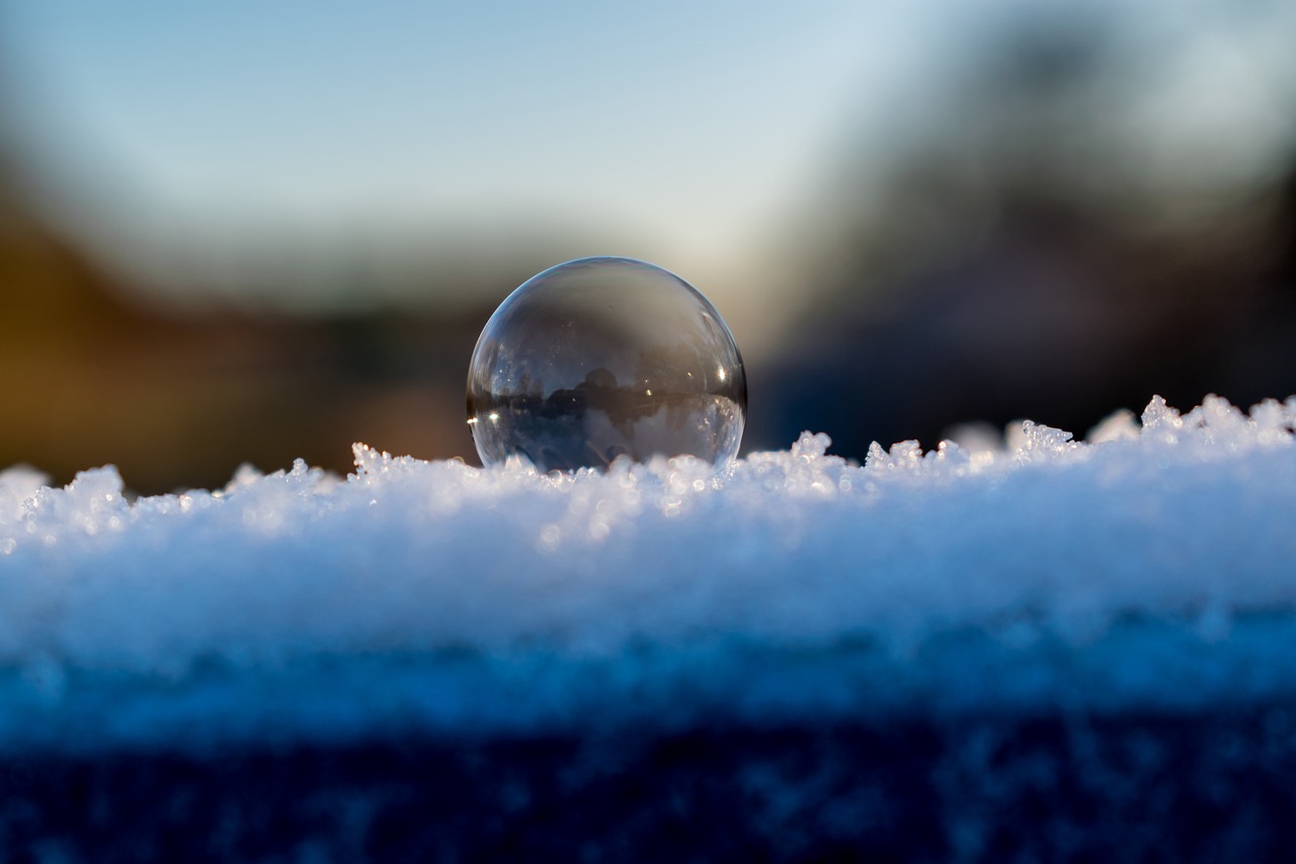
Input: I'm trying to figure out if the transparent sphere seen at column 605, row 370 or pixel column 1035, row 711 is closer to the camera. Which? Use a full sentence.
Output: Comparing how far the transparent sphere seen at column 605, row 370 and pixel column 1035, row 711 are from the camera, the nearer is pixel column 1035, row 711.
Input: Estimate the distance from the camera to pixel column 789, row 611. Use a full sentence.
Output: Pixel column 789, row 611 lies at roughly 106 mm from the camera.
Input: Give the depth of pixel column 654, row 568 relative to the camera. Use a full sentence.
Output: The distance between the lens and pixel column 654, row 568 is 108 mm.
Input: Tell me how far into the scene pixel column 26, row 577 sits, measured from the camera. Use a full sentence.
Output: The estimated depth of pixel column 26, row 577 from the camera is 110 mm.
Input: Tell me the distance between pixel column 654, row 568 and the transparent sphere seen at column 605, row 370. Use a full sentence.
Output: The distance from pixel column 654, row 568 to the transparent sphere seen at column 605, row 370 is 72 mm.
